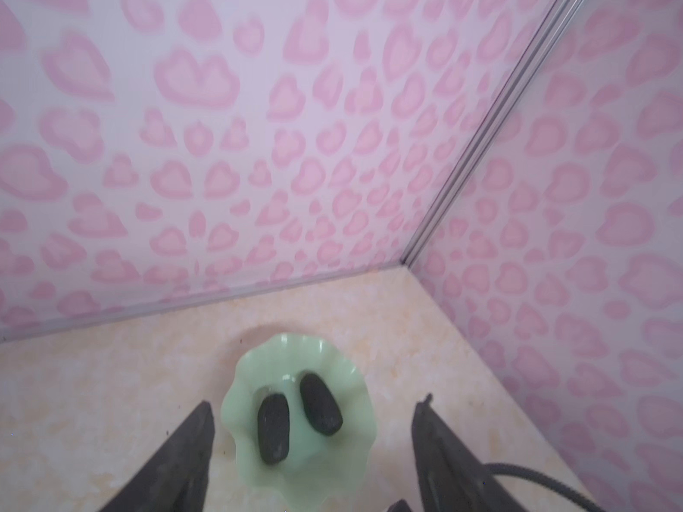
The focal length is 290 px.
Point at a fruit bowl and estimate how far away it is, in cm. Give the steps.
Location: (322, 467)
Edge pixels: (235, 443), (369, 396)
Apparent span = √((369 − 235)² + (443 − 396)²) = 142 px
Real span ≈ 21.1 cm
Distance from the camera = focal length × real span ÷ apparent span = 290 × 21.1 ÷ 142 = 43.1 cm
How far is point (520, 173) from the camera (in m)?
0.610
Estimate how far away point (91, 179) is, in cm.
38.3
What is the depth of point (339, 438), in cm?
45.5
